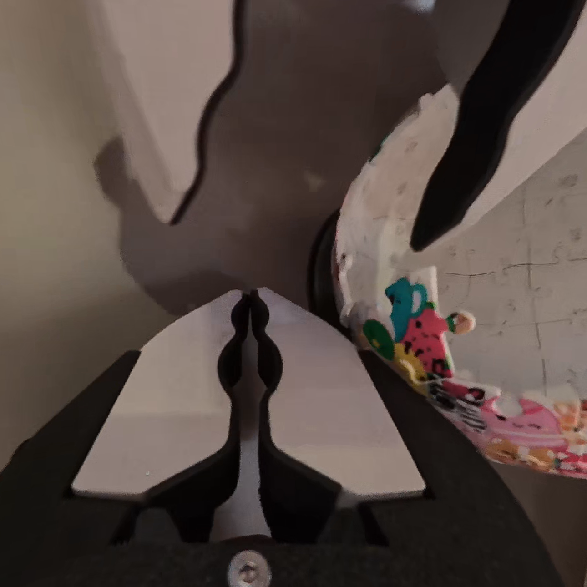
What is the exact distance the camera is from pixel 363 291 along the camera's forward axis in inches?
4.38

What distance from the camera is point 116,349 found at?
123 mm

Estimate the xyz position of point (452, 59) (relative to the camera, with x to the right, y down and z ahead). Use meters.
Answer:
(0.051, -0.076, 0.135)

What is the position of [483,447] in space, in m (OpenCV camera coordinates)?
(0.051, 0.044, 0.106)

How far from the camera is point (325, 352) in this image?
96 mm

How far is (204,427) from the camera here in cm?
7.1

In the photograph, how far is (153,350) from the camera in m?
0.091

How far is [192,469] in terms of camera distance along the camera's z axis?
62 mm

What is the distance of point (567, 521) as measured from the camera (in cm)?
24.3

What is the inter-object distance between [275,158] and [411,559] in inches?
6.00

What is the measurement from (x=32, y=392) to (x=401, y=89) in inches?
8.72

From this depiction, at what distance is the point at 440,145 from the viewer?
108 millimetres

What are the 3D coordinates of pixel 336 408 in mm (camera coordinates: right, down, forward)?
(8, 25, 79)

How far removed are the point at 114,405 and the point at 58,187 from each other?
0.088m

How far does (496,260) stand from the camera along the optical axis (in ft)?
0.358
